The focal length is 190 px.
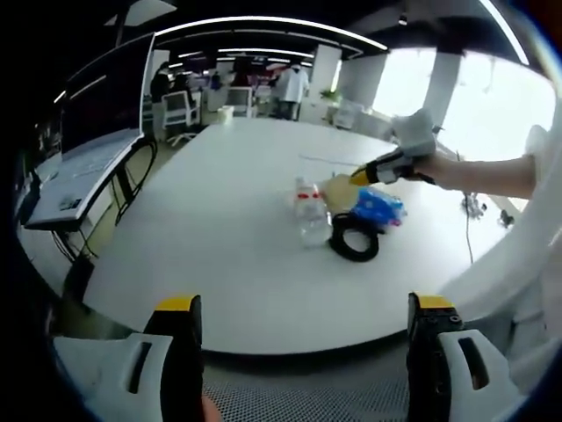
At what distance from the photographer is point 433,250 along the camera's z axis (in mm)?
371

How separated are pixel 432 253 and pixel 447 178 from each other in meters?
0.204

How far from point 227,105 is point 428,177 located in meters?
2.750

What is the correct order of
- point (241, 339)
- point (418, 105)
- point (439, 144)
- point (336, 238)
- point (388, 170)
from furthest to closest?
point (418, 105)
point (439, 144)
point (336, 238)
point (388, 170)
point (241, 339)

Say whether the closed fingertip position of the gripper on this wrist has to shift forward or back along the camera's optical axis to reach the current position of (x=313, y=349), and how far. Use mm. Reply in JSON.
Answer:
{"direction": "forward", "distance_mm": 66}

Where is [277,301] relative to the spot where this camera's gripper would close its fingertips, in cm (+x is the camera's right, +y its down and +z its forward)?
(-2.7, 6.4, 11.2)

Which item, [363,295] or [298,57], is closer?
[363,295]

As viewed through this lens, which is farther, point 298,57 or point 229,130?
point 298,57

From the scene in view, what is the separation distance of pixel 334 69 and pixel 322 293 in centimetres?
601.3

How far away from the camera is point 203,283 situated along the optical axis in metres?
0.230

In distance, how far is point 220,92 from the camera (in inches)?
114.16

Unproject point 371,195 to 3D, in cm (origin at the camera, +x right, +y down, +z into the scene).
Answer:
(16.9, -5.1, 41.0)

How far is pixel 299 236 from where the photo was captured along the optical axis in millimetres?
337

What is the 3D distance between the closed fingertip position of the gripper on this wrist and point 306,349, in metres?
0.130

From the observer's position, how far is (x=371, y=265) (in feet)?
1.018

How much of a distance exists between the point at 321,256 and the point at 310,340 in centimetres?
14.6

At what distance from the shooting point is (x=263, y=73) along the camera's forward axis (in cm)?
262.9

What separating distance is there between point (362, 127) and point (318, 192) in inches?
64.43

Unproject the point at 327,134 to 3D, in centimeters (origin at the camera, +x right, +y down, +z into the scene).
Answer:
(15.3, -45.3, 94.8)

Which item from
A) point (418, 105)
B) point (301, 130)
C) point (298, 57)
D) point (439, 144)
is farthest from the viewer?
point (298, 57)

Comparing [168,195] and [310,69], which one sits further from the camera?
[310,69]

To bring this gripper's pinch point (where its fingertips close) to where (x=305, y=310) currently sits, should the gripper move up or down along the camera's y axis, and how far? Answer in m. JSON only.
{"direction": "down", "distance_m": 0.076}

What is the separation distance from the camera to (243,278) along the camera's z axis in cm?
25.3

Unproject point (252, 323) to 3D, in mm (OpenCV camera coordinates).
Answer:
(-59, 135, 204)

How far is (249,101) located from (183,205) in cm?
246.2

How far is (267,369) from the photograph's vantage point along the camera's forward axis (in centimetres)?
16.5

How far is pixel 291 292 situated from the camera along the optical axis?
0.821 feet
